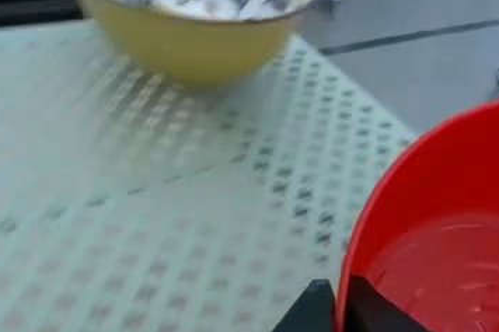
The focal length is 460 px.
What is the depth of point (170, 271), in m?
0.161
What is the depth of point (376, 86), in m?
2.200
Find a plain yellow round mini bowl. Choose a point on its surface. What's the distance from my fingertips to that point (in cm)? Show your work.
Where the fingertips would meet: at (330, 296), depth ≈ 10.9 cm
Plain yellow round mini bowl: at (205, 52), depth ≈ 19.1 cm
Forward = object depth − fingertip depth = 19.1 − 10.9 = 8.2 cm
Right of the fingertips ≈ -4.5 cm
Down from the fingertips ≈ -8.9 cm
Total distance = √(forward² + right² + down²) = √(8.2² + (-4.5)² + (-8.9)²) = 12.9 cm
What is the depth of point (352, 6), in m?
2.753
